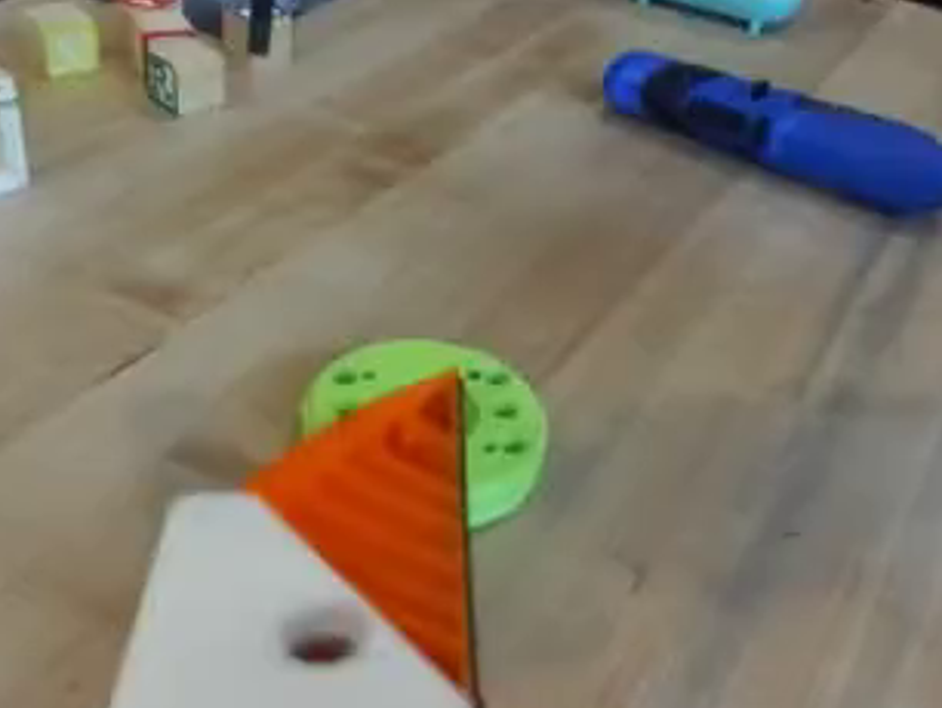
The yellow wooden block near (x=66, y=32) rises 2.9 centimeters from the table.
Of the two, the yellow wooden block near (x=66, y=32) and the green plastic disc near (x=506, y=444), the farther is the yellow wooden block.
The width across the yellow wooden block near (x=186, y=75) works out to 4.2 centimeters.
